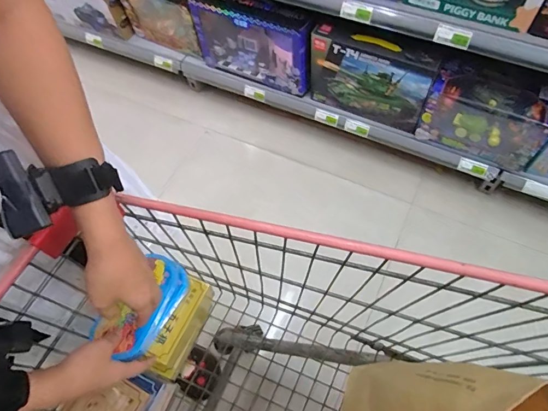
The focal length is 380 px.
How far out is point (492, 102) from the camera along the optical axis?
100.8 centimetres

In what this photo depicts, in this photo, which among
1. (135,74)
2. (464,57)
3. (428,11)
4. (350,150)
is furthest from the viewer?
(135,74)

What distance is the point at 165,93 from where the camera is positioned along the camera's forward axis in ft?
5.049

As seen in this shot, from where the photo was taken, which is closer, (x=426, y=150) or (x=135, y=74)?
(x=426, y=150)

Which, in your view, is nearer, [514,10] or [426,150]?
[514,10]

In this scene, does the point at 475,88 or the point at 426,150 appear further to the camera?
the point at 426,150

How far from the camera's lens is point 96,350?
425mm

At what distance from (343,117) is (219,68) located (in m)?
0.486

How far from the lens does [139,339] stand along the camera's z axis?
522mm

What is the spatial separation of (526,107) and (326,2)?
0.592 meters

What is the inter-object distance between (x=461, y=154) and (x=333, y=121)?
16.40 inches

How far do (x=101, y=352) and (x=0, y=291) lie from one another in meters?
0.118

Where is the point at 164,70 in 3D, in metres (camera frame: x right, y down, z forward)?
(-0.432, -0.540, 1.550)

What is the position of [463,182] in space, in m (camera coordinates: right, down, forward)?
(0.629, -0.076, 1.221)

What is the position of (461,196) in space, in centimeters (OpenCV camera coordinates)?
(61.5, -3.0, 120.1)

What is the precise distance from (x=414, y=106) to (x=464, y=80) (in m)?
0.147

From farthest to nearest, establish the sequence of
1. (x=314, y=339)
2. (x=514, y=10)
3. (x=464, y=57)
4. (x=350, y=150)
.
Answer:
(x=350, y=150) > (x=464, y=57) > (x=514, y=10) > (x=314, y=339)

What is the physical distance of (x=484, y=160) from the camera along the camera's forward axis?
3.552 ft

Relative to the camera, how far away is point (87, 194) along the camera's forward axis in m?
0.340

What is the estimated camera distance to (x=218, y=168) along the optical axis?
1.452 meters

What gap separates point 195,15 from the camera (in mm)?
1234

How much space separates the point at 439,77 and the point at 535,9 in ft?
0.851

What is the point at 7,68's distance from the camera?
0.290 metres
